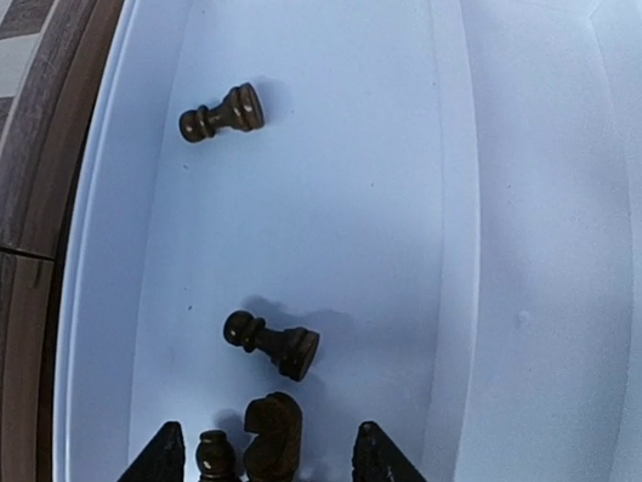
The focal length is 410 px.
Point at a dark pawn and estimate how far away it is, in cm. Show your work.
Location: (290, 347)
Edges: (225, 322), (312, 359)
Size in pixels = √((312 - 225)² + (359 - 322)²) = 95 px
Actual size ≈ 2.8 cm
Distance = focal length · actual size / size in pixels = 410 · 2.8 / 95 = 12.1 cm
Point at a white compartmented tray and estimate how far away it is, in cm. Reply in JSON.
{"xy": [433, 205], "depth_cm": 12.5}
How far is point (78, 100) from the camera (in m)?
0.146
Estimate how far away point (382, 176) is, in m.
0.129
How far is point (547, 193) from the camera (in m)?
0.119
